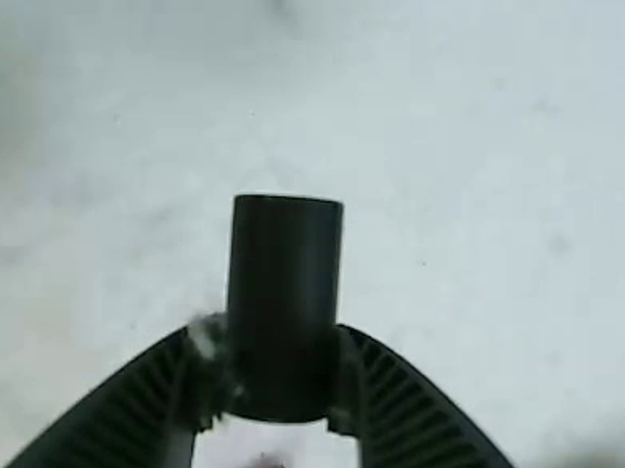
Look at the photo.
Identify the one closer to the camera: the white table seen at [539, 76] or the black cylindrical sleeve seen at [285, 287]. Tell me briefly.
The black cylindrical sleeve, it seems.
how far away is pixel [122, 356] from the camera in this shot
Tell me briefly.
The depth is 0.184 meters.
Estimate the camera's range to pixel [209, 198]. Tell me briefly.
About 0.183 meters from the camera.
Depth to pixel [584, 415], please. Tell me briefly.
Close to 0.214 meters.
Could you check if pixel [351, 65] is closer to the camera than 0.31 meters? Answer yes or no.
Yes
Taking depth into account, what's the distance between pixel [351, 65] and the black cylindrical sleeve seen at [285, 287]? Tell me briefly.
They're about 0.086 meters apart.
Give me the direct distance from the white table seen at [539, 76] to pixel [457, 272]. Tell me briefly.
Roughly 0.057 meters in a straight line.
